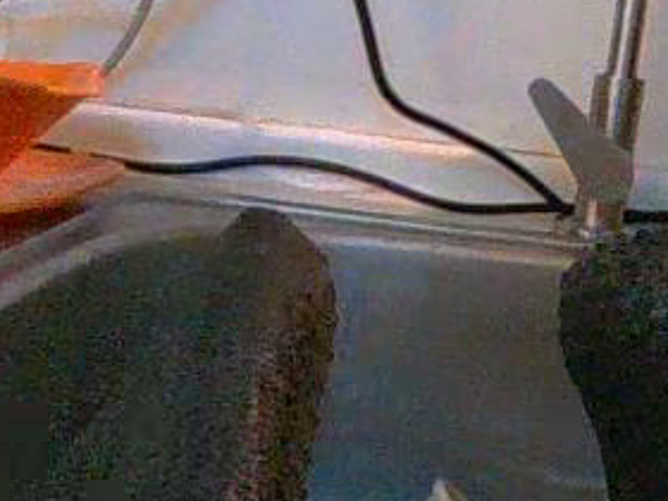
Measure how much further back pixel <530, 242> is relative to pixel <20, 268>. 138 mm.
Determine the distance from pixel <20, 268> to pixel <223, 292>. 289 mm.
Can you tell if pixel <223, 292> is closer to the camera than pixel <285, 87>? Yes.
